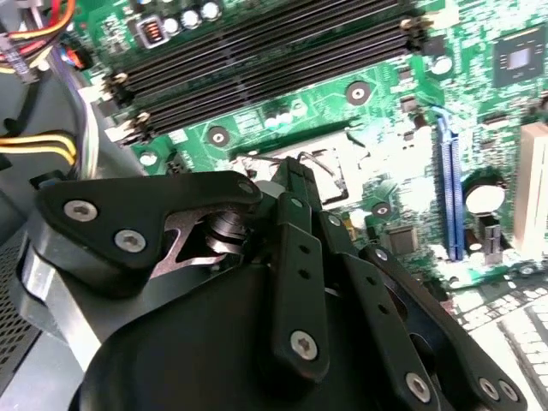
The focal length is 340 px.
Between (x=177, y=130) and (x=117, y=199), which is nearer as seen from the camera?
(x=117, y=199)

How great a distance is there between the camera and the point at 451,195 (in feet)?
0.609

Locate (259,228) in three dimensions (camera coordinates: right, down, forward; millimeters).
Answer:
(-5, 8, 115)

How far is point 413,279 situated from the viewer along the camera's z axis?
11.7 centimetres

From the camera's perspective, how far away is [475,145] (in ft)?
0.582

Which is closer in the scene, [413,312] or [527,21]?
[413,312]

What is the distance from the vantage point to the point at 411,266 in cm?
23.2

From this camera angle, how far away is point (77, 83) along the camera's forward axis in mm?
164

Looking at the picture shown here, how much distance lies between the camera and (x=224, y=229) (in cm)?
11.1

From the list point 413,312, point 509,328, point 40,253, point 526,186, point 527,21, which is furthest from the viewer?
point 509,328

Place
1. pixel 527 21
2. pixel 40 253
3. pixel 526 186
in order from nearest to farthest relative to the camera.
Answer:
pixel 40 253 < pixel 527 21 < pixel 526 186

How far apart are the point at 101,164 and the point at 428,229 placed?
0.206m

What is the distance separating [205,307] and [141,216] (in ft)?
0.091

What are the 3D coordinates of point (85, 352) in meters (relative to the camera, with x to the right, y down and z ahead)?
(-0.038, 0.030, 0.067)

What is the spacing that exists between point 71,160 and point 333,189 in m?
0.139

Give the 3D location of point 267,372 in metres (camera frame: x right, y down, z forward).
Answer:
(-0.001, 0.031, 0.061)

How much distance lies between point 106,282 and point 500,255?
23.5cm

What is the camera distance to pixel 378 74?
6.29 inches

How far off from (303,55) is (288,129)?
0.039m

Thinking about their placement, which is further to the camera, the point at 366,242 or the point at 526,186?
the point at 366,242

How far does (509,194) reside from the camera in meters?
0.194

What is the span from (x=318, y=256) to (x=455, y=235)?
0.146 meters

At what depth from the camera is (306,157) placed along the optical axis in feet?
0.595
